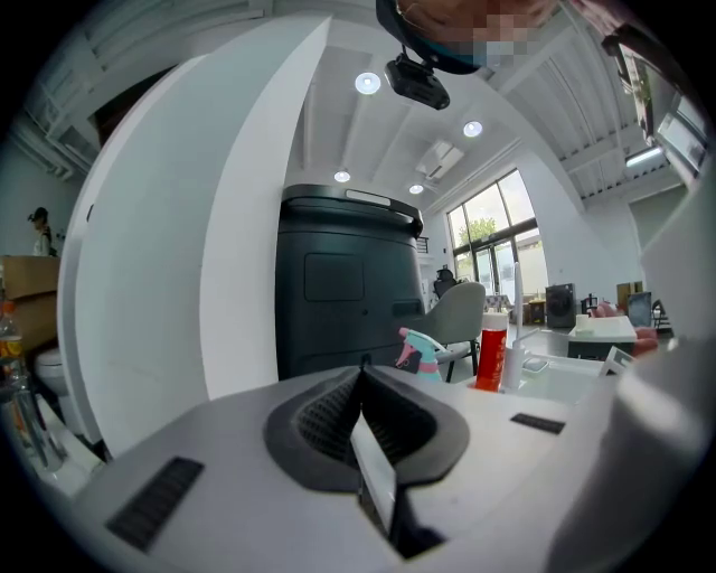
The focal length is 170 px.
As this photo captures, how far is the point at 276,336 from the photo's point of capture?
37.6cm

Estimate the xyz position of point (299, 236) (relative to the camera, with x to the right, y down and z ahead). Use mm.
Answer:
(-147, -120, 400)

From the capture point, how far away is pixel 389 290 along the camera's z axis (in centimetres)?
46.6

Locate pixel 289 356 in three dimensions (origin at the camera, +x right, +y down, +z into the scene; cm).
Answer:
(-16.4, 17.2, 36.8)

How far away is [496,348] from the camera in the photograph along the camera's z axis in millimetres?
290

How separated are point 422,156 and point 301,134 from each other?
3.670 metres

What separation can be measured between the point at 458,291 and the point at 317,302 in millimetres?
582

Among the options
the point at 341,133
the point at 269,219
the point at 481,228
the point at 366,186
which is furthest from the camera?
the point at 366,186

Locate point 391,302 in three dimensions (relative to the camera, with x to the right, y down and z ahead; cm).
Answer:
(9.2, 5.1, 46.3)

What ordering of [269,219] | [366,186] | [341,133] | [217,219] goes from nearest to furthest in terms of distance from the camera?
[217,219]
[269,219]
[341,133]
[366,186]

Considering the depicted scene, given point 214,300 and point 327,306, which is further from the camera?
point 327,306

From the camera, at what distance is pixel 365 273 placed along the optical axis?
17.41 inches

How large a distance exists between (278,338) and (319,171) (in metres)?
6.423

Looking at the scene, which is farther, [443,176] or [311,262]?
[443,176]

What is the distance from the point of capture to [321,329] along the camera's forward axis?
15.26 inches

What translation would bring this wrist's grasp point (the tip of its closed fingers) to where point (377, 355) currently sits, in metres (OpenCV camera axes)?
(0.044, 0.135, 0.318)

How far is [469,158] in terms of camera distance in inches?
147.37

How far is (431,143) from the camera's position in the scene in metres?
3.782

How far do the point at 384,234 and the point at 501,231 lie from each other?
5427 millimetres

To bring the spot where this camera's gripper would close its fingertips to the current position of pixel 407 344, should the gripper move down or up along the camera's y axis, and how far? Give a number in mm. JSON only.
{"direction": "down", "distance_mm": 50}

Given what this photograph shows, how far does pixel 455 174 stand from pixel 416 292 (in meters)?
5.955

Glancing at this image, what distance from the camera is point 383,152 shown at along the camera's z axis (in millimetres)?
4395

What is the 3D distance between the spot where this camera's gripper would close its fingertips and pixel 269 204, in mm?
280

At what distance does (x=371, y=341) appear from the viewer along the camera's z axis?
1.393 ft

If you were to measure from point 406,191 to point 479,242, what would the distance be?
3.284 metres

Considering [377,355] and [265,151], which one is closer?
[265,151]

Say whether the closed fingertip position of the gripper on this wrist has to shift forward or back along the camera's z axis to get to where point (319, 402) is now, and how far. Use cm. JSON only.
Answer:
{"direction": "back", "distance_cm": 4.8}
